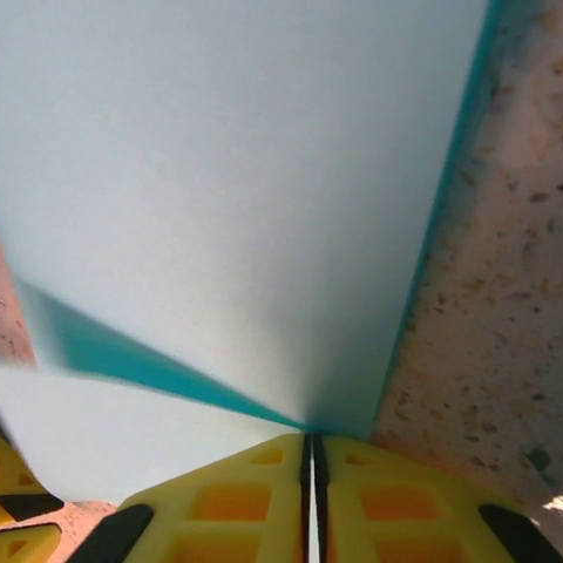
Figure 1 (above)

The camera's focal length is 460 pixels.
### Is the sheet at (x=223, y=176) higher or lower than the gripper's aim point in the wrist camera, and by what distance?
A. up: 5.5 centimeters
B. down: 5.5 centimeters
A. up: 5.5 centimeters

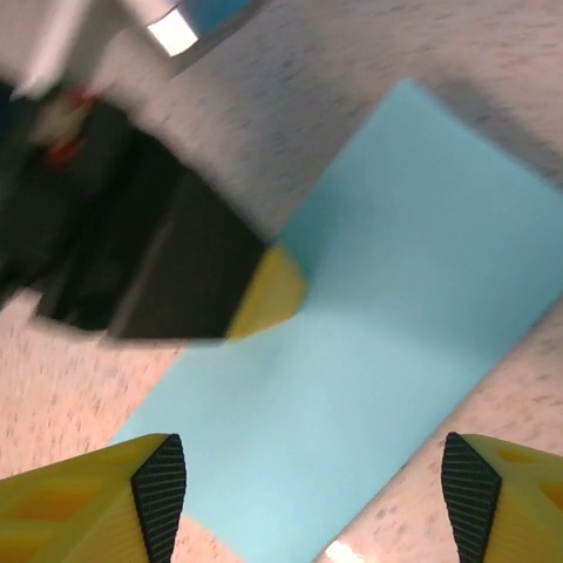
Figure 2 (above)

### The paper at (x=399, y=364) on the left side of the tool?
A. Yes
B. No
B. No

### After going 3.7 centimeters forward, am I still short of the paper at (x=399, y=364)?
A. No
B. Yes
B. Yes

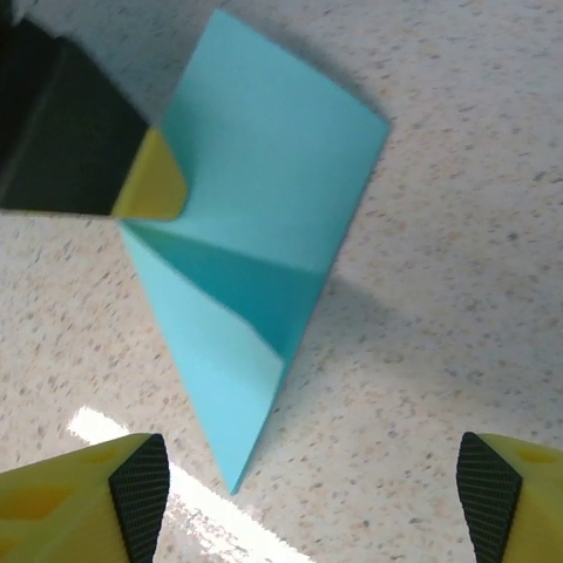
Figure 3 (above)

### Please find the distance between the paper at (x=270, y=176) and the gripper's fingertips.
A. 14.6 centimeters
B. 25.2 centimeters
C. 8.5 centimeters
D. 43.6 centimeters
A. 14.6 centimeters

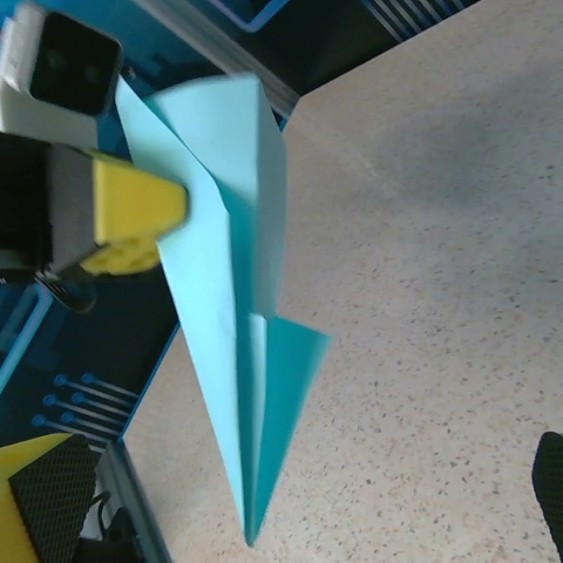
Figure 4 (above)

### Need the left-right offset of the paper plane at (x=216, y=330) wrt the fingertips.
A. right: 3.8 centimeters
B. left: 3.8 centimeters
B. left: 3.8 centimeters

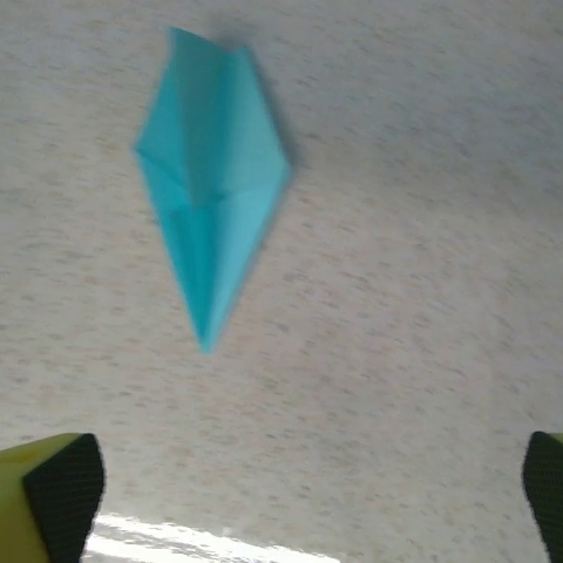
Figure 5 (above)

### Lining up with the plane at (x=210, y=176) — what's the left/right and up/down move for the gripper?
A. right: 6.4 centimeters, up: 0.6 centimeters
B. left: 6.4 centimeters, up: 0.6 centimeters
B. left: 6.4 centimeters, up: 0.6 centimeters

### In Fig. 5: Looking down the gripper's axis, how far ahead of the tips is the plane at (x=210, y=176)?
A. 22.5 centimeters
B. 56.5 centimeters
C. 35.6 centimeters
A. 22.5 centimeters

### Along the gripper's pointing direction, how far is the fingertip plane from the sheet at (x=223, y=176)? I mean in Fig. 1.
0.8 centimeters

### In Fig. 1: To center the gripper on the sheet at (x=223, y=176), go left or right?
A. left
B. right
A. left

